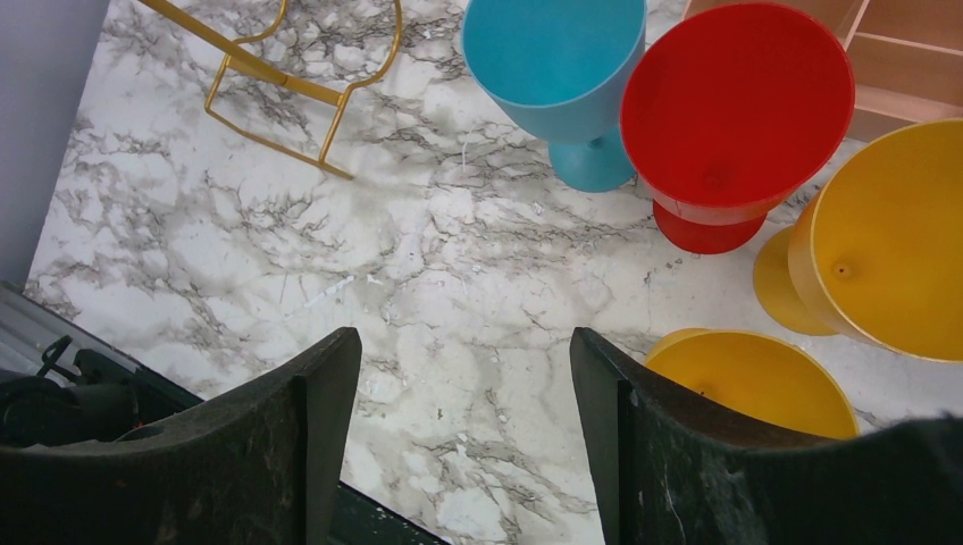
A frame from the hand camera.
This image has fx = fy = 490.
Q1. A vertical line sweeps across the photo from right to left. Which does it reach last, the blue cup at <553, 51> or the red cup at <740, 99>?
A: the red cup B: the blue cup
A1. B

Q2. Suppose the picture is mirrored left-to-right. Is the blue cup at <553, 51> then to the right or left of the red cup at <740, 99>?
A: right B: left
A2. A

